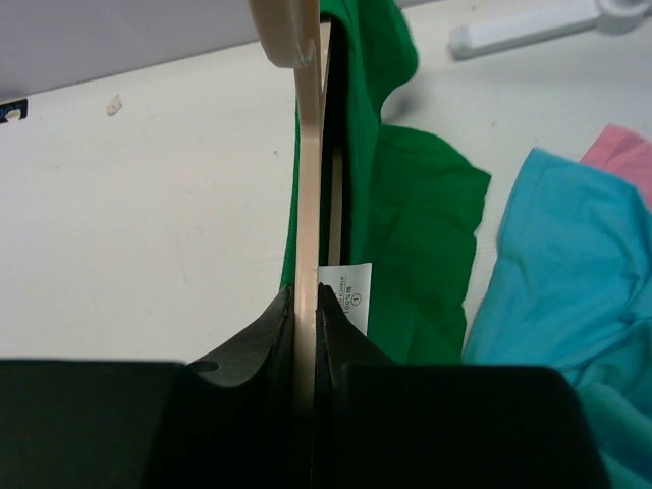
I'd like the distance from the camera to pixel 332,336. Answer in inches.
3.7 in
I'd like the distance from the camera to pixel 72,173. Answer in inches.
22.5 in
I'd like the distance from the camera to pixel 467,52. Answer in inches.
18.5 in
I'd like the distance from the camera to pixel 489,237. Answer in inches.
17.4 in
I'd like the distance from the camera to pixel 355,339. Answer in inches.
3.7 in
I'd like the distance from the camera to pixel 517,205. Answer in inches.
17.1 in
